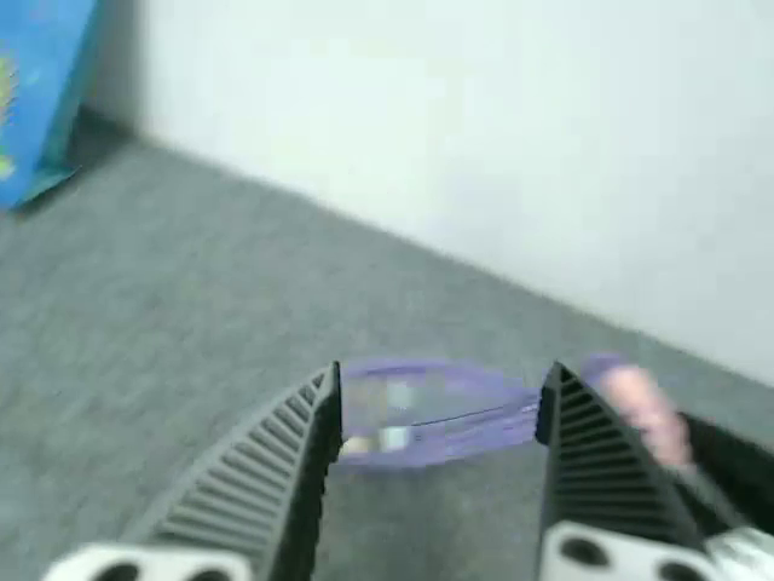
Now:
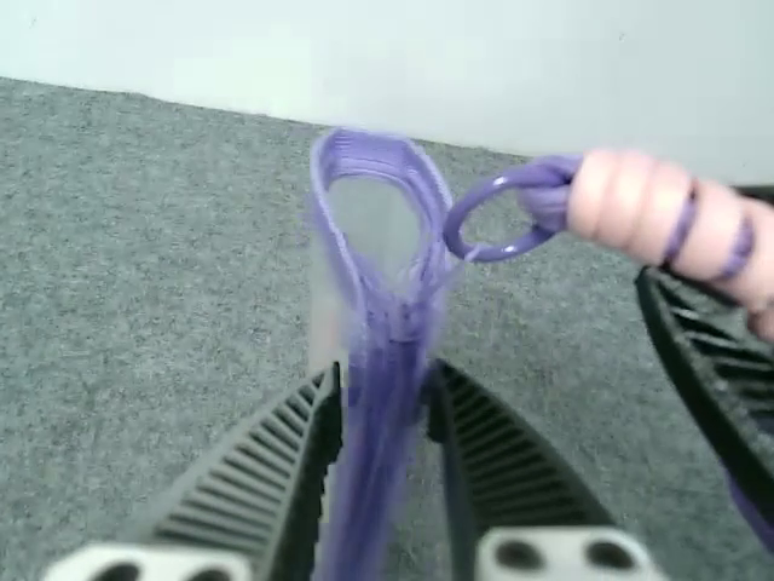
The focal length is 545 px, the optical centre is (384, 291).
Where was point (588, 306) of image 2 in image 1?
hidden
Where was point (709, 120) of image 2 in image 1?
out of view
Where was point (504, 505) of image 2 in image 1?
on the gripper
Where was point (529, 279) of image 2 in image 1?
hidden
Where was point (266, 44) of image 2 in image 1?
[432, 176]
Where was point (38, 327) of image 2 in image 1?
[203, 347]
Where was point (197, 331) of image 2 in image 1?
hidden
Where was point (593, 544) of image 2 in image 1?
on the gripper
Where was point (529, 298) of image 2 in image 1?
hidden
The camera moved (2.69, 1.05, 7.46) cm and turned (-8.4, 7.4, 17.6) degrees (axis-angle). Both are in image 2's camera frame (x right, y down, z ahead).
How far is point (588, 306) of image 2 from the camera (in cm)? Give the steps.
In image 1: hidden, so can't triangulate
Depth by eye ~ 45.3 cm
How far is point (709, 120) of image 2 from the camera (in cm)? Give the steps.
In image 1: out of view, so can't triangulate
Depth by eye ~ 54.7 cm
